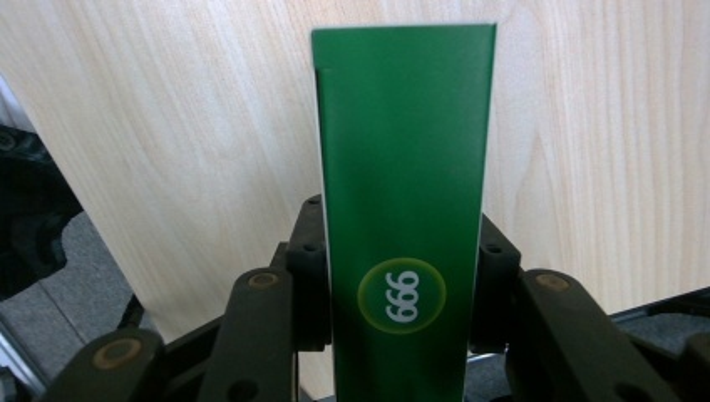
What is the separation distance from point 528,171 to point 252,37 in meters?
0.170

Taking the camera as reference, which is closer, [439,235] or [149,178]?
[439,235]

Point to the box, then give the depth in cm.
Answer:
[406,208], 6.7 cm

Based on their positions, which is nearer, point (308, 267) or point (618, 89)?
point (308, 267)

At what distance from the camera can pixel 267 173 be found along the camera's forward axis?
20.4 centimetres

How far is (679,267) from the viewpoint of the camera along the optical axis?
0.244 m

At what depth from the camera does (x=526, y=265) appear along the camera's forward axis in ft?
0.770

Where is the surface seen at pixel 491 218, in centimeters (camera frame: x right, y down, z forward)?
(8.4, 1.0, 22.2)

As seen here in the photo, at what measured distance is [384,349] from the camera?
0.256 feet

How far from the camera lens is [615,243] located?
0.770 feet

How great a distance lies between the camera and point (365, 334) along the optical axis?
0.077 metres

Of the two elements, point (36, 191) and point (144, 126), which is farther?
point (36, 191)

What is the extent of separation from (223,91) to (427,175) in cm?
15.6

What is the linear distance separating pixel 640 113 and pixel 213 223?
0.255 meters

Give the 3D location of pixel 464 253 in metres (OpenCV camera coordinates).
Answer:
(0.022, 0.010, 0.071)

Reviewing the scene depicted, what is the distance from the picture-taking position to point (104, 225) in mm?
208

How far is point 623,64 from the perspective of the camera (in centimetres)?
19.7

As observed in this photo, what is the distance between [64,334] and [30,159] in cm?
95.6
